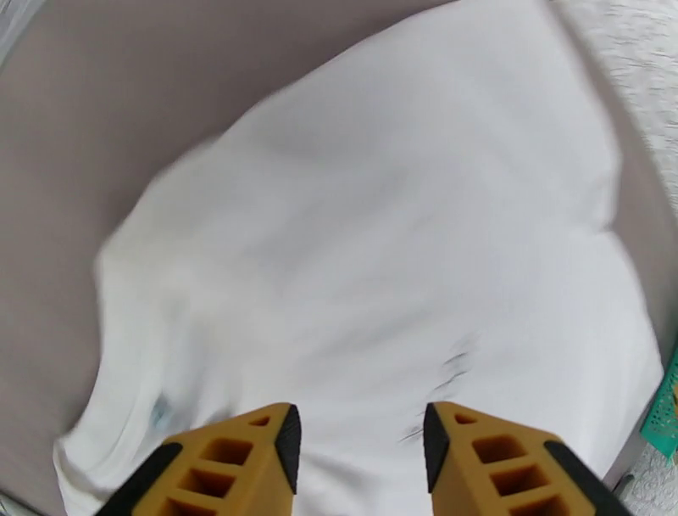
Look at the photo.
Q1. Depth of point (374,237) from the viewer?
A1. 17.7 cm

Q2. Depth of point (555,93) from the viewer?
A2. 22.9 cm

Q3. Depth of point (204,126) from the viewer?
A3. 14.2 cm

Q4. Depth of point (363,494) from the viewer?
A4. 18.9 cm

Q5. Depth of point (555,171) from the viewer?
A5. 23.1 cm

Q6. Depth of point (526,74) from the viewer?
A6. 21.5 cm

